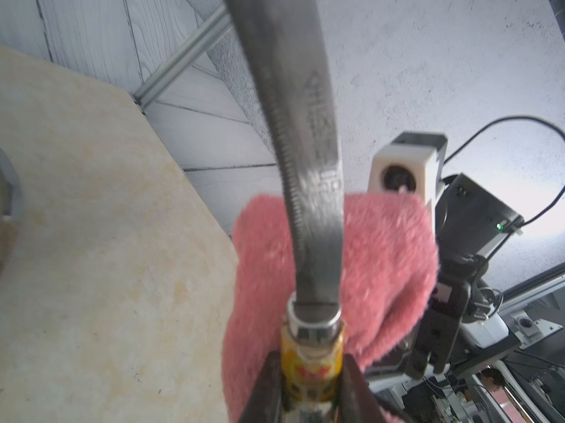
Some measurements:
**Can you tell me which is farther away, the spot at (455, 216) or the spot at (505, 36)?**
the spot at (505, 36)

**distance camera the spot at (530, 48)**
approximately 50.8 centimeters

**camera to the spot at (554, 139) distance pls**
approximately 52.2 centimeters

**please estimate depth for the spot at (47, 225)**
approximately 32.0 centimeters

